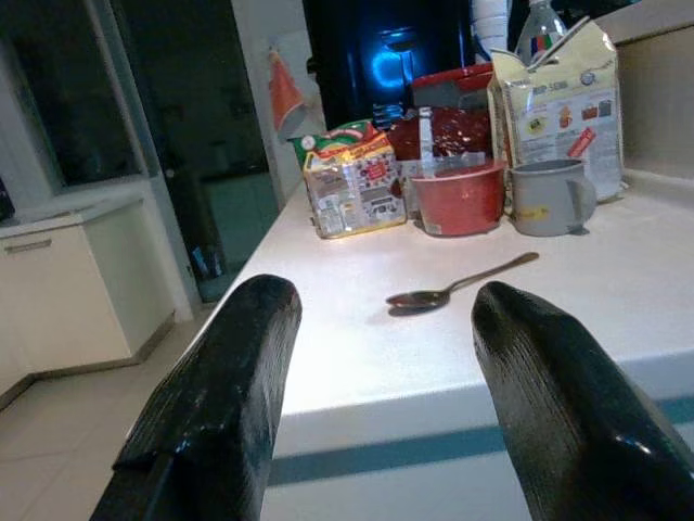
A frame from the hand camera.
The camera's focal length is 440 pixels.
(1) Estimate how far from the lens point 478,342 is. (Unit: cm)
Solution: 10.3
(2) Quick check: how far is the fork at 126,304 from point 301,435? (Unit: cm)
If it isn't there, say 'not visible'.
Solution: not visible
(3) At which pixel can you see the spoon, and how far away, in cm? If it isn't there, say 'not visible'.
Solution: 424,299, 40.9 cm
